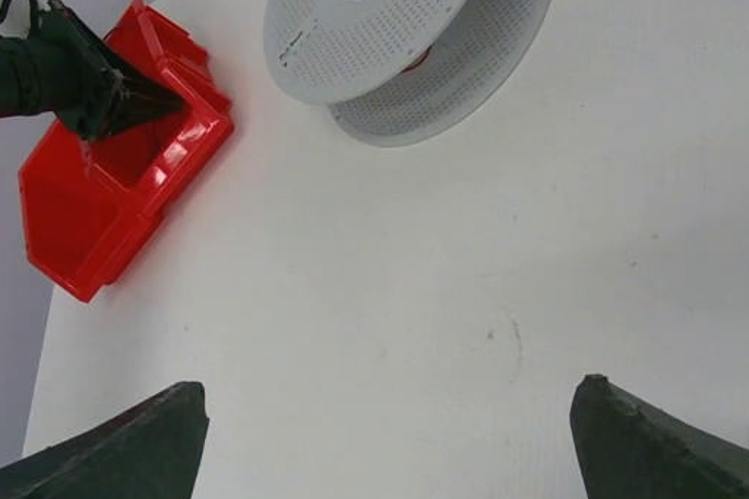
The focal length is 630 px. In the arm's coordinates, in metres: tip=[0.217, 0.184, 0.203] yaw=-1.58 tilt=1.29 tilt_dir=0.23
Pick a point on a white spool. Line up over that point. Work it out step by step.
White spool: at (398, 38)
Going straight down, the gripper lands at: (650, 457)
Gap right in the picture ≈ -0.090 m
Gap up in the picture ≈ 0.238 m
Picture right, in the arm's axes = (cos(yaw), sin(yaw)) = (cos(-1.58), sin(-1.58)) = (-0.009, -1.000)
Picture up, in the arm's axes = (-sin(yaw), cos(yaw)) = (1.000, -0.009)
Move = gap right × picture right + gap up × picture up = -0.090 × (-0.009, -1.000) + 0.238 × (1.000, -0.009) = (0.239, 0.088) m
Goal = tip + move = (0.217, 0.184) + (0.239, 0.088) = (0.456, 0.272) m
Distance to move = √(0.239² + 0.088²) = 0.255 m
Lined up before moving (within 0.02 m)? 0.255 ≥ 0.02, so no
